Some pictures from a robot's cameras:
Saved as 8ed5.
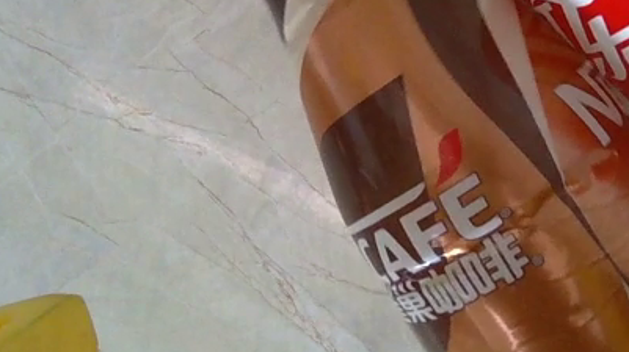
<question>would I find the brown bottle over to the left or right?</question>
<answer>right</answer>
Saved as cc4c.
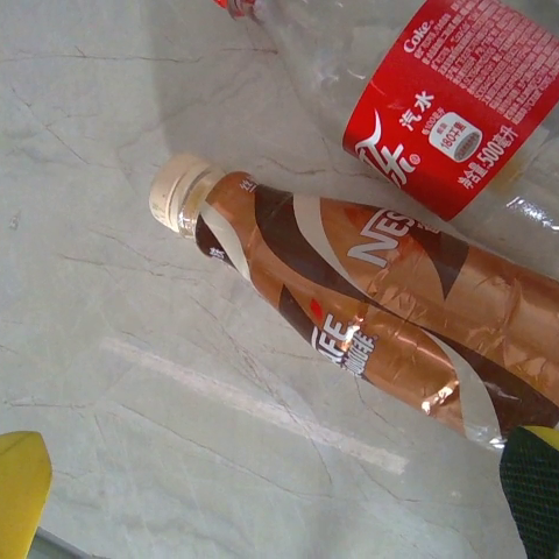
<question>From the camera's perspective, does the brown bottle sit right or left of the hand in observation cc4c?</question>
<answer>right</answer>
